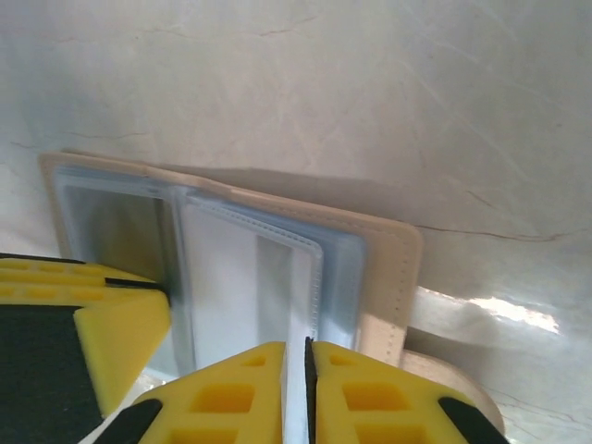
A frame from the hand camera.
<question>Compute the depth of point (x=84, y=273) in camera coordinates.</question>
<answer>Roughly 13.9 centimeters from the viewpoint.</answer>
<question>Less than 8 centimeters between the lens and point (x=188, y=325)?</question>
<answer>no</answer>
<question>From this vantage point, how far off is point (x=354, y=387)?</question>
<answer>Roughly 6.9 centimeters from the viewpoint.</answer>
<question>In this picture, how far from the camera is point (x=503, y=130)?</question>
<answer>It's 8.3 centimeters away.</answer>
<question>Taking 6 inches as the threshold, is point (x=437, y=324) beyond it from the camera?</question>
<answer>no</answer>
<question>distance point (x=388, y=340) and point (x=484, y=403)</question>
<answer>The distance is about 3.2 centimeters.</answer>
